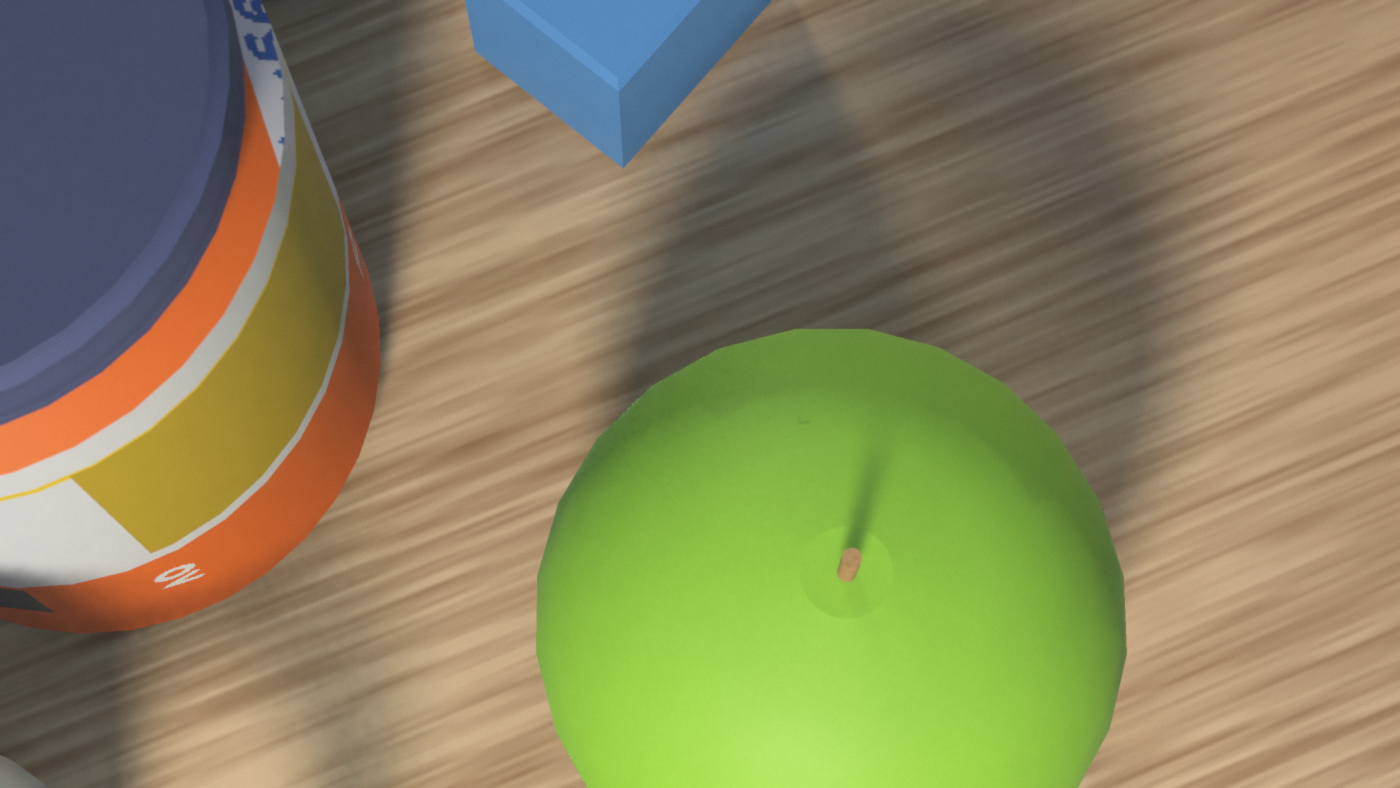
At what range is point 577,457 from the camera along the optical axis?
0.412 m

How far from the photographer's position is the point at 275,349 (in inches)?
13.02

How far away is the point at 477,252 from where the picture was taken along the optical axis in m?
0.420

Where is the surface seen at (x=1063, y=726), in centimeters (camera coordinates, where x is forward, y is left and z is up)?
(34.1, -4.8, -4.4)

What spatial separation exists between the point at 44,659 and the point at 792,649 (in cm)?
13.6

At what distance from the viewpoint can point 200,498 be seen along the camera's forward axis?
346mm

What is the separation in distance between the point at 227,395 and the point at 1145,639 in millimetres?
158

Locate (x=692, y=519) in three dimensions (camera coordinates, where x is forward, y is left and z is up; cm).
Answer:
(33.6, 0.1, -1.6)

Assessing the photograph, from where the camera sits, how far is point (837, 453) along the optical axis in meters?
0.336

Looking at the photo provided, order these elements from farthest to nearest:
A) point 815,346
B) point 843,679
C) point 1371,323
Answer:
point 1371,323
point 815,346
point 843,679

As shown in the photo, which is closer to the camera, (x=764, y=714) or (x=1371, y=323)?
(x=764, y=714)

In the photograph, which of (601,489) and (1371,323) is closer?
(601,489)

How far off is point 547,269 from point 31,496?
12.7cm

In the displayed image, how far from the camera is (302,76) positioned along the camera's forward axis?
427 mm

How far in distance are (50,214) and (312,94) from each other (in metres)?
0.145

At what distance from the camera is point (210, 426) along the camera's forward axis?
326 mm

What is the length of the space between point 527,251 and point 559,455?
0.034 m

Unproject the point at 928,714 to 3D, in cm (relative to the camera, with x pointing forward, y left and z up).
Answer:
(33.0, -2.9, -4.1)

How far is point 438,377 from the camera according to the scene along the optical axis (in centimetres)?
41.5

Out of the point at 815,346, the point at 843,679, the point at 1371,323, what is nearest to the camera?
the point at 843,679

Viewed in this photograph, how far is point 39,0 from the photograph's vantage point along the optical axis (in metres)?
0.291

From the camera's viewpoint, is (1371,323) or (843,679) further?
(1371,323)

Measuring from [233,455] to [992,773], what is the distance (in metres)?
0.108
